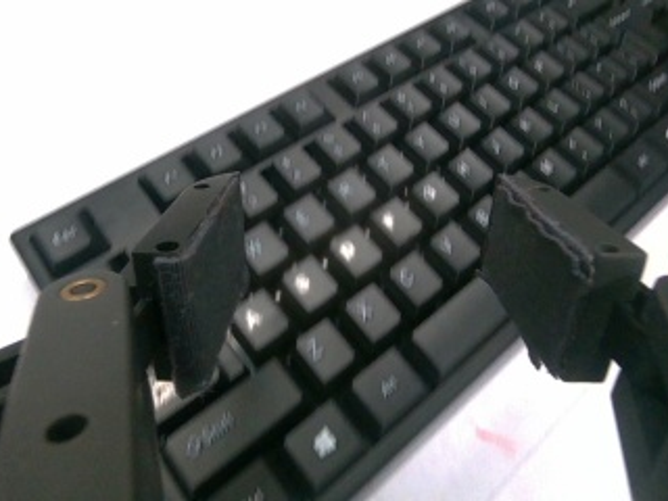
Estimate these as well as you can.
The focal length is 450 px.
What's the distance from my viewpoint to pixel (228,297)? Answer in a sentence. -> The estimated depth of pixel (228,297) from the camera is 9.9 centimetres.
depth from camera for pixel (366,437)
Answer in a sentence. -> The depth of pixel (366,437) is 12.7 centimetres.
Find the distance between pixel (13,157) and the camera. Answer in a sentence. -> The distance between the lens and pixel (13,157) is 17.9 centimetres.
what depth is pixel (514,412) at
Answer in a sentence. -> Relative to the camera, pixel (514,412) sits at a depth of 14.7 centimetres.
